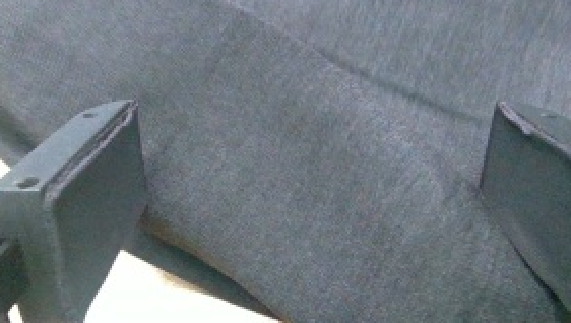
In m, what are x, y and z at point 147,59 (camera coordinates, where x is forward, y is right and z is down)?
(0.145, -0.046, -0.034)

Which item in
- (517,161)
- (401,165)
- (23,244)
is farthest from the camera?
(401,165)

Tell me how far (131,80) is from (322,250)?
0.273ft

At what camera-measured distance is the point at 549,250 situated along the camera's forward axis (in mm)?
87

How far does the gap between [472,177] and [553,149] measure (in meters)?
0.037

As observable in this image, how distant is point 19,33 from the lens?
0.157 metres

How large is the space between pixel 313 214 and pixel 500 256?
1.77 inches

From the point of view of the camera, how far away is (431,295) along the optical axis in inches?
4.00

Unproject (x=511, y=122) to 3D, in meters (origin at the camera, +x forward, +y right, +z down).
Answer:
(0.092, 0.047, -0.008)

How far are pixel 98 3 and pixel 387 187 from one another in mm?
122

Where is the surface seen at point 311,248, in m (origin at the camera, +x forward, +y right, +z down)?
(0.113, 0.007, 0.022)

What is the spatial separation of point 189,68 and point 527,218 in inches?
4.06

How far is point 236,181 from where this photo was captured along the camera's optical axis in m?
0.122

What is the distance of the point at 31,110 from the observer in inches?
5.77

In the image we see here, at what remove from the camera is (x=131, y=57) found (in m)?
0.147

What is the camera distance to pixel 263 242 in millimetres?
114

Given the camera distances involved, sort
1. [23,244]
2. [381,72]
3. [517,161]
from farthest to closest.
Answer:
[381,72], [517,161], [23,244]

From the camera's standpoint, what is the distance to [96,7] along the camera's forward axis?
0.515 ft

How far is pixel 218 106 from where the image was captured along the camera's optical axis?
134mm

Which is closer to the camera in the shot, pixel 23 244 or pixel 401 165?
pixel 23 244

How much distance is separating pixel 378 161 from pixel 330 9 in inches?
2.74

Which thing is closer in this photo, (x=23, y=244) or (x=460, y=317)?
(x=23, y=244)

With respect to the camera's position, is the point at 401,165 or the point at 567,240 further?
the point at 401,165
